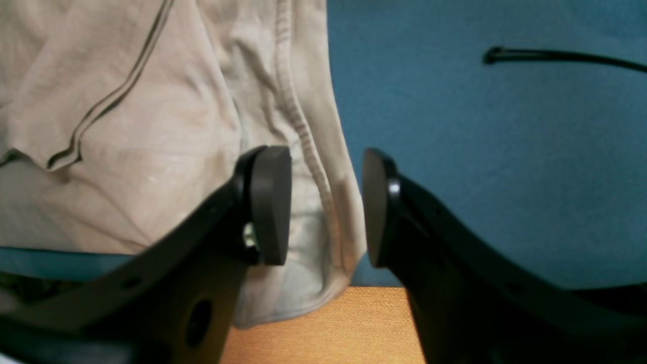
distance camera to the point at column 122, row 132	16 cm
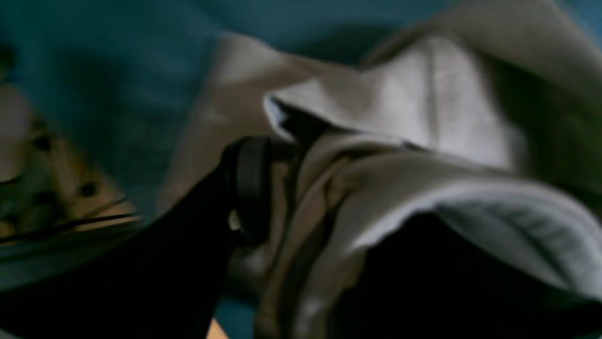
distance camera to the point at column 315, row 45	17 cm
